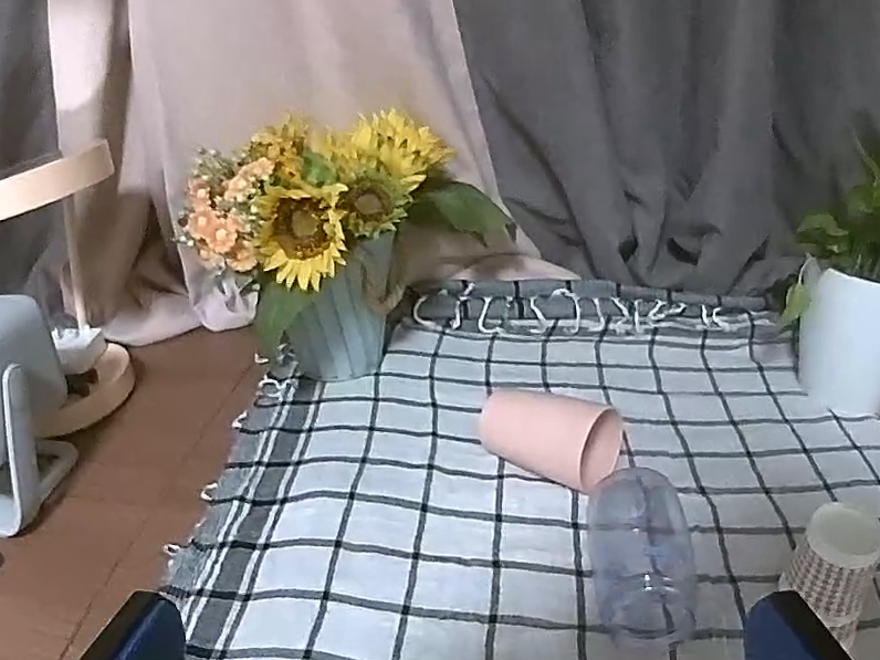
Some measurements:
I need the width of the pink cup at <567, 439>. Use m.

0.066 m.

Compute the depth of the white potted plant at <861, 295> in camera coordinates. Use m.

0.564 m.

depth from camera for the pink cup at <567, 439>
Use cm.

52.7 cm.

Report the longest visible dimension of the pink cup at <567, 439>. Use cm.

12.3 cm.

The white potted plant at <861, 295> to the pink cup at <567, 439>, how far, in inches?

12.9 in.

